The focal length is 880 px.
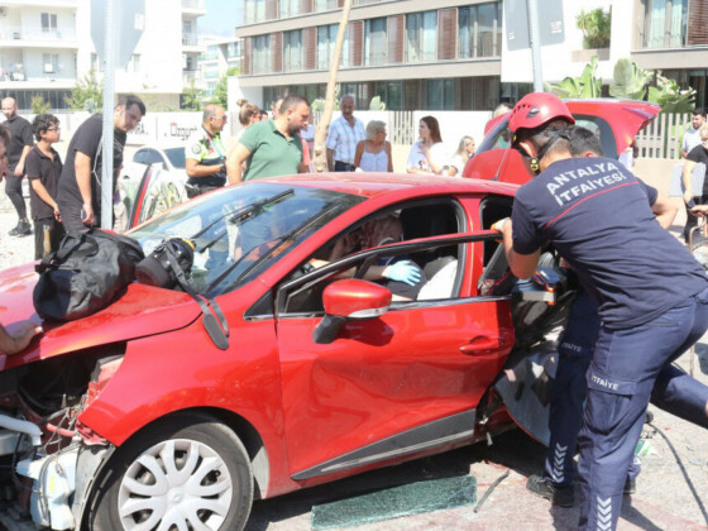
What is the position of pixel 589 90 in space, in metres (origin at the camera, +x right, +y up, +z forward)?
(5.95, 4.42, 22.42)

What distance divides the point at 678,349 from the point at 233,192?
245 cm

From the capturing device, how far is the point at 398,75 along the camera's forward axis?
4114 cm

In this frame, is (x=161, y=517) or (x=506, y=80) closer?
(x=161, y=517)

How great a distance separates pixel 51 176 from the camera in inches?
359

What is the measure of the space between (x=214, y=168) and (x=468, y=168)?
8.60ft

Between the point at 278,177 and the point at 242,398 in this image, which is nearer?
the point at 242,398

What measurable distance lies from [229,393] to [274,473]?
0.48 metres

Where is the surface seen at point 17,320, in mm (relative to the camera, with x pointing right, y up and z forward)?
(-1467, -239, 3793)

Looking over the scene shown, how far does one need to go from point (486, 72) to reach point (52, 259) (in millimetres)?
34439

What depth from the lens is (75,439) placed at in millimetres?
3427

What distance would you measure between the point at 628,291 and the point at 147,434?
2.05 metres

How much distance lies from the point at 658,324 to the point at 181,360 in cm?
197

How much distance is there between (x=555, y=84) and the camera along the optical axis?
24.0 meters

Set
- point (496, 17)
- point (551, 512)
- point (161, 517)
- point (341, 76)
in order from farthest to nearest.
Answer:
point (341, 76) → point (496, 17) → point (551, 512) → point (161, 517)

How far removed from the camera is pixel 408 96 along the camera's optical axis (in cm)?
4216

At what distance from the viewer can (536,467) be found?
197 inches

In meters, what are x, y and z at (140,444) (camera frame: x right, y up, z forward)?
(-0.84, -0.71, 3.45)

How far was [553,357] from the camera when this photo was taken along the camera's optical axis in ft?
15.0

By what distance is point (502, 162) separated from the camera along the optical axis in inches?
344

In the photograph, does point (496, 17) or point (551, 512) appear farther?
point (496, 17)

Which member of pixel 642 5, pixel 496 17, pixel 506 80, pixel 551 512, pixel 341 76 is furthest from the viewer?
pixel 341 76

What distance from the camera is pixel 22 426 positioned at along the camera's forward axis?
3.47 metres
